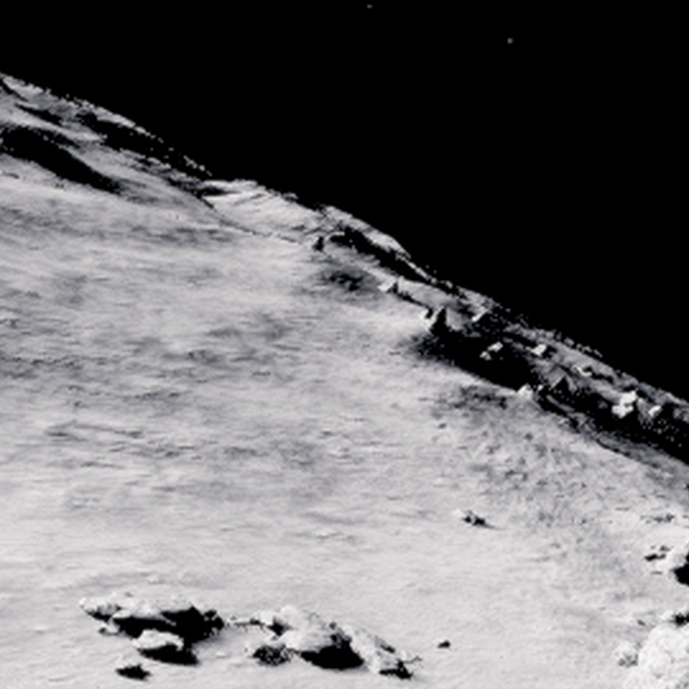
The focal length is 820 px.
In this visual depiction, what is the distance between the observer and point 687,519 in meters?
48.1

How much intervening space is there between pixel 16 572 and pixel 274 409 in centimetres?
3491

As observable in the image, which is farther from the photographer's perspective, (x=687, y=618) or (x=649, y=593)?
(x=649, y=593)

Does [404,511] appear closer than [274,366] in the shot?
Yes

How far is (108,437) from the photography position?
3648 cm

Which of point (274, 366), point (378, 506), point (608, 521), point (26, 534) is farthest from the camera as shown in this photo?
point (274, 366)

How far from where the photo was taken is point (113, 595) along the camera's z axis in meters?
17.0

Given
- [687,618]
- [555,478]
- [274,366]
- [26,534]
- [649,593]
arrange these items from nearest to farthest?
1. [687,618]
2. [26,534]
3. [649,593]
4. [555,478]
5. [274,366]

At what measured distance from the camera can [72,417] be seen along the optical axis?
37414 mm

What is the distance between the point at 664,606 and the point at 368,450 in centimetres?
2177

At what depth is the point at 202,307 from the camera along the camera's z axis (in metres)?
78.1

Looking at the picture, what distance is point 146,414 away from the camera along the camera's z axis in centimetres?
4276

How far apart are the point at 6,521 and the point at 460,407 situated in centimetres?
5388

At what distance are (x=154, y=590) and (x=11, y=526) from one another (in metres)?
5.62

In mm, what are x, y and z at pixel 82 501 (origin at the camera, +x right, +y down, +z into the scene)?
(-8753, 5361, 26545)

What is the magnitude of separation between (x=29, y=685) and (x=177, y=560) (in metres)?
9.76

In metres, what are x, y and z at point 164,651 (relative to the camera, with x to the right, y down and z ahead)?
(-3.41, 5.85, 14.64)

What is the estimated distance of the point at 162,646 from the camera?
48.1ft

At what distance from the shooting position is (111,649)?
14603 millimetres

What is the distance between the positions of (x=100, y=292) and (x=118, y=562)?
5282 cm

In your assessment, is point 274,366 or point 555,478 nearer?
point 555,478

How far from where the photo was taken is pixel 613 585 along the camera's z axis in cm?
3446

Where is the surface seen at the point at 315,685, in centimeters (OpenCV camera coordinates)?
(-57, 660, 1489)
